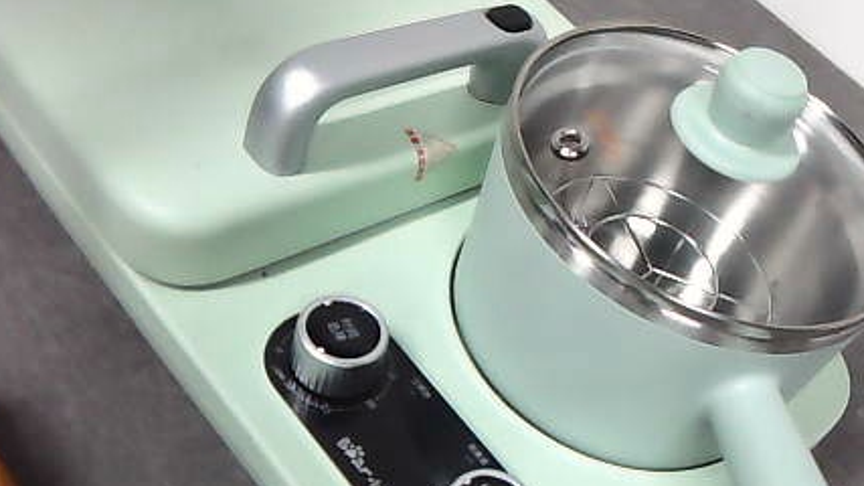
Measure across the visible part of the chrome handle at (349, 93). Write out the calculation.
True size ≈ 12.8 cm
Edge pixels: (245, 130), (540, 28)
Size in pixels = √((540 − 245)² + (130 − 28)²) = 312 px
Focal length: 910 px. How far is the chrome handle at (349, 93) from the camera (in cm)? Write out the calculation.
Distance = focal length × true size ÷ size in pixels = 910 × 12.8 ÷ 312 = 37.3 cm
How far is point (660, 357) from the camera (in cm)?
30.3
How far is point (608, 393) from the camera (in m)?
0.326
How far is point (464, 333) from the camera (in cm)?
36.9
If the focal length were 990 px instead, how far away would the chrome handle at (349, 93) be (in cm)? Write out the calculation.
Distance = focal length × true size ÷ size in pixels = 990 × 12.8 ÷ 312 = 40.6 cm
